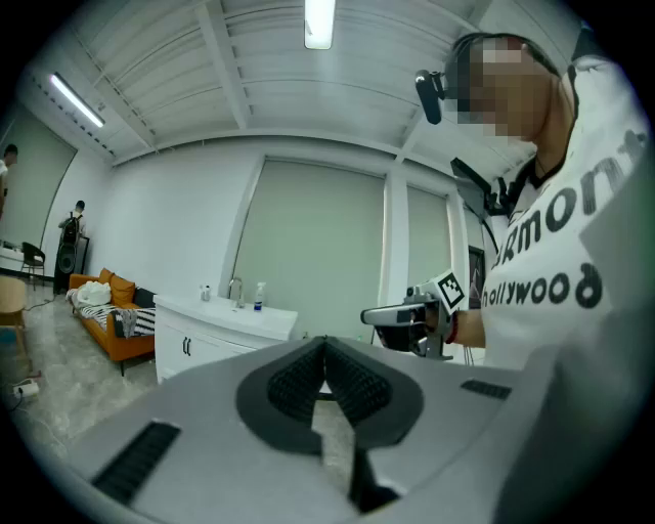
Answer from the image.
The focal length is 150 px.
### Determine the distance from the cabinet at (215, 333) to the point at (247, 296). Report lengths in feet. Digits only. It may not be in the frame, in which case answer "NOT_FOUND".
2

